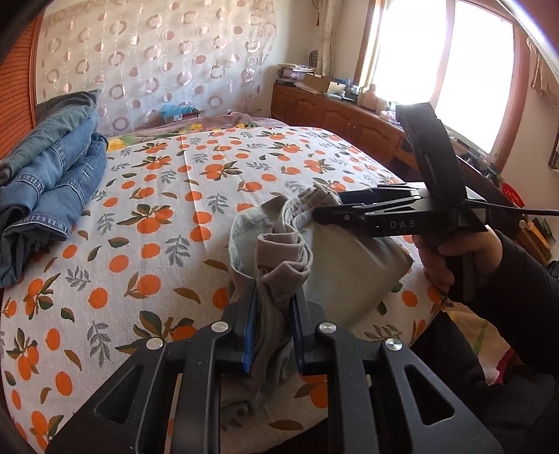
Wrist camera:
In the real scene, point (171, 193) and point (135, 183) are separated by 63 mm, point to point.
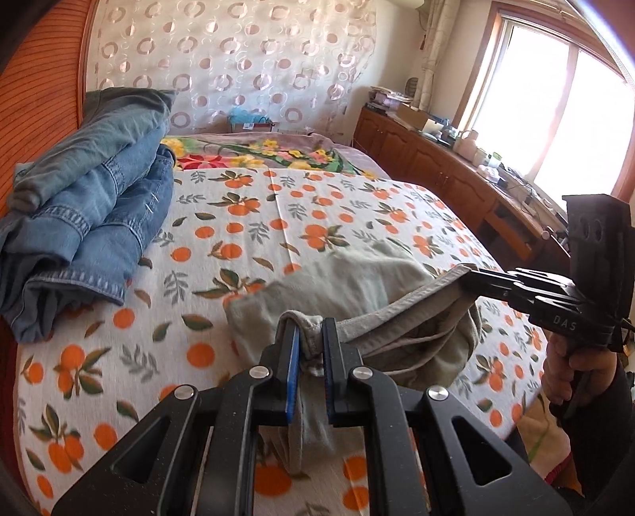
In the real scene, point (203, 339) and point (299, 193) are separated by 233 mm, point to point.
